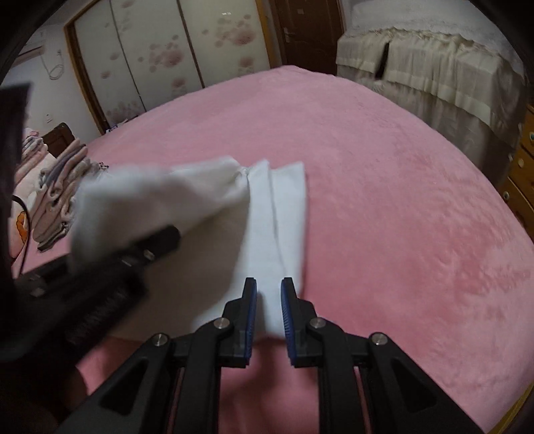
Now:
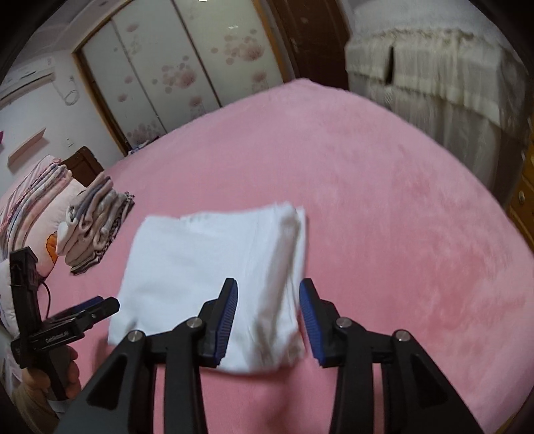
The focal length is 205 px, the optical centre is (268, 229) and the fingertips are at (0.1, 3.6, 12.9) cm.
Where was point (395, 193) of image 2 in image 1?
[399, 163]
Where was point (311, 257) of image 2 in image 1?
[314, 215]
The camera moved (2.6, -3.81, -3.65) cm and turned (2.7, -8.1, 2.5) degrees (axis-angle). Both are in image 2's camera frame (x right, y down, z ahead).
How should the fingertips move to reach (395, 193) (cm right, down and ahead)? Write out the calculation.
Same point in image 1: (399, 163)
Lens distortion: too large to triangulate
Depth by eye: about 23.3 cm
Right of the camera: about 17.1 cm
Down from the camera: about -4.8 cm
From the fingertips = (right, down, depth) - fingertips = (17.1, -4.8, 23.3) - (0.1, 3.6, 12.9) = (17.0, -8.4, 10.4) cm
Between the fingers? no
